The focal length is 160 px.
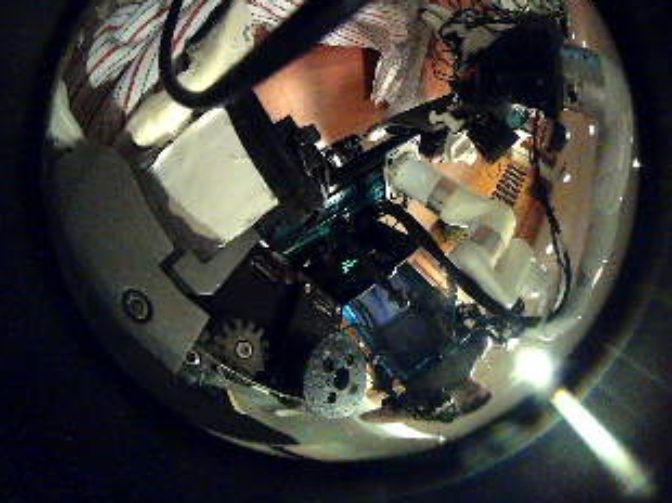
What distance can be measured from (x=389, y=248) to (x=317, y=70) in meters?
0.428

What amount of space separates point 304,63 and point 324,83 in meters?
0.033

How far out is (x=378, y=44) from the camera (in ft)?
0.266

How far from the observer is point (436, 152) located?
0.634m

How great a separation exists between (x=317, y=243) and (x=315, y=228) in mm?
66

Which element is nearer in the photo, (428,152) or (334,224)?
(334,224)

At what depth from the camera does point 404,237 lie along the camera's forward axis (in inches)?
17.56

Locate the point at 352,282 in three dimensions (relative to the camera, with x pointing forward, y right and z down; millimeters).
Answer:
(442, 39, 80)

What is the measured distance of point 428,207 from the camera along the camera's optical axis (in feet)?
1.139

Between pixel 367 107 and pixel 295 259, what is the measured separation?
39.7 cm

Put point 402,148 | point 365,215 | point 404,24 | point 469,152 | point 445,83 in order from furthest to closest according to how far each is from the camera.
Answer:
point 469,152, point 365,215, point 402,148, point 445,83, point 404,24

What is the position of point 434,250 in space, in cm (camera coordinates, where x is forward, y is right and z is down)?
(26.9, 16.5, 1.2)

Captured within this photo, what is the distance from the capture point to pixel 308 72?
9.5 cm

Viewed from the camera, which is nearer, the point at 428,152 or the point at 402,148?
the point at 402,148

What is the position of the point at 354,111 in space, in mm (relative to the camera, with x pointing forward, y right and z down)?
(156, 24, -174)

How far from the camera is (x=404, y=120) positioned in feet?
1.846

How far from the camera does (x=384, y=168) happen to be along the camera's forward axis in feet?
1.142

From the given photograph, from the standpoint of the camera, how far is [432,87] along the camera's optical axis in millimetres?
168

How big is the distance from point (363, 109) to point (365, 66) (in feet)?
0.198

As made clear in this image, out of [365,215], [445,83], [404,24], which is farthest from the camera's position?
[365,215]

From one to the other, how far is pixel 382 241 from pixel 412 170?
21.6 centimetres

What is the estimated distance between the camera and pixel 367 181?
0.360 metres

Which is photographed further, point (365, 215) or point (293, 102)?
point (365, 215)
